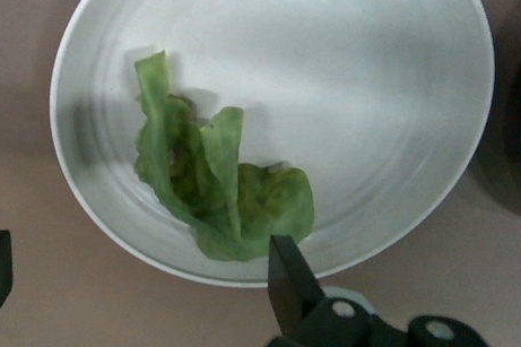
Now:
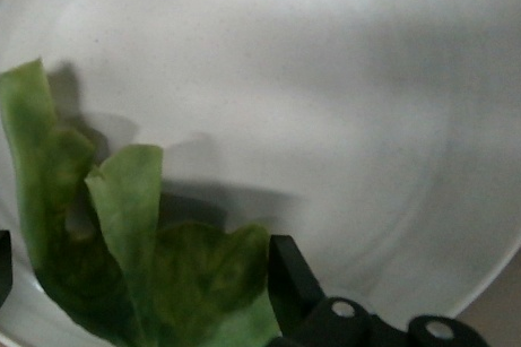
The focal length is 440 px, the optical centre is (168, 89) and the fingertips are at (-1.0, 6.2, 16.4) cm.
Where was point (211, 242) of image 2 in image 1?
[263, 176]
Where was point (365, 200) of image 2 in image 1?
[364, 151]
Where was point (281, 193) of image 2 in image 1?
[310, 146]
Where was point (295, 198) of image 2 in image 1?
[319, 149]
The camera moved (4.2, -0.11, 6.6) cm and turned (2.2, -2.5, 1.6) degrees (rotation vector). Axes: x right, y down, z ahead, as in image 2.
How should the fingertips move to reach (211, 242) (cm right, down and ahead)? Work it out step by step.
Match in image 1: (263, 176)
Lens distortion: small
Without the rotation = (263, 176) rotated by (-2.2, 2.5, -1.6) degrees = (287, 192)
Disparity in x = 287 - 211 = 76 px
Pixels from centre = 287 - 168 = 119 px
Depth = (focal length · move right - pixels from centre · move ahead) / disparity = (440 · 4.2 - 119 · 6.6) / 76 = (1848 - 785.4) / 76 = 1062.6 / 76 = 14.0 cm
Right of the camera = (x - centre x) · depth / focal length = (211 - 168) · 14.0 / 440 = 1.4 cm
Down from the camera = (y - centre y) · depth / focal length = (242 - 89) · 14.0 / 440 = 4.9 cm
Offset = (right, down, depth) - fingertips = (1.4, 4.9, 14.0) - (-1.0, 6.2, 16.4) = (2.4, -1.3, -2.4) cm
Is that point where the fingertips would close? maybe
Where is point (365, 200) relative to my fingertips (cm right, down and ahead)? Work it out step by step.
Match in image 1: (364, 151)
Lens distortion: small
Without the rotation = (364, 151) rotated by (-2.2, 2.5, -1.6) degrees = (391, 164)
Disparity in y = 164 - 200 = -36 px
Pixels from centre = 164 - 89 = 75 px
Depth = (focal length · move down - pixels from centre · move ahead) / disparity = (440 · (-0.11) - 75 · 6.6) / (-36) = (-48.4 - 495) / (-36) = -543.4 / (-36) = 15.1 cm
Right of the camera = (x - centre x) · depth / focal length = (365 - 168) · 15.1 / 440 = 6.8 cm
Down from the camera = (y - centre y) · depth / focal length = (200 - 89) · 15.1 / 440 = 3.8 cm
Offset = (right, down, depth) - fingertips = (6.8, 3.8, 15.1) - (-1.0, 6.2, 16.4) = (7.8, -2.4, -1.3) cm
Is that point where the fingertips would close? no
